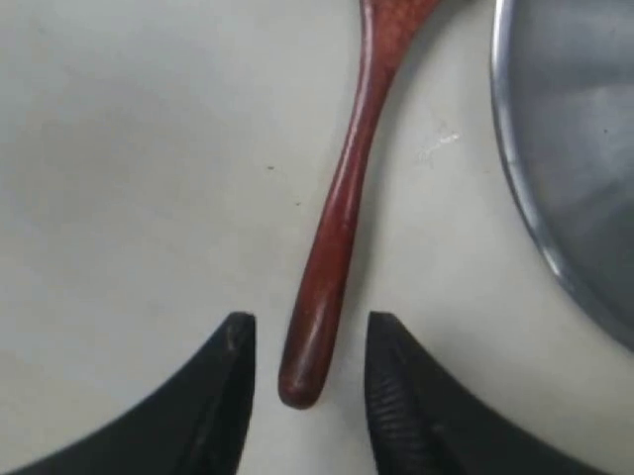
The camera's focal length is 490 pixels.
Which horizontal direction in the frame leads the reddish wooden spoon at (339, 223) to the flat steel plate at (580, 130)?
right
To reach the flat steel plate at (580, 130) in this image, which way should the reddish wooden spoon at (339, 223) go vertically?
up
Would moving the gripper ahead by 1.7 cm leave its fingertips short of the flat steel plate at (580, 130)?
yep
